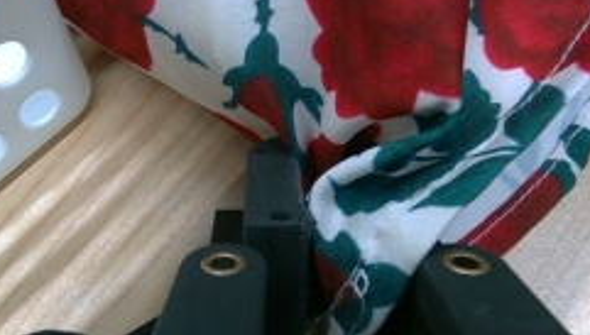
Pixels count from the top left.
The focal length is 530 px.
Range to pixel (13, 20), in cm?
8.9

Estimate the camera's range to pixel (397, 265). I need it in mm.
78

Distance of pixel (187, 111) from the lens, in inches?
4.9

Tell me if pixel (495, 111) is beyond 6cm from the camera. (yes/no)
yes

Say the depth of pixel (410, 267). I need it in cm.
7.8

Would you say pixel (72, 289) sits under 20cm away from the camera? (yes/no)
yes

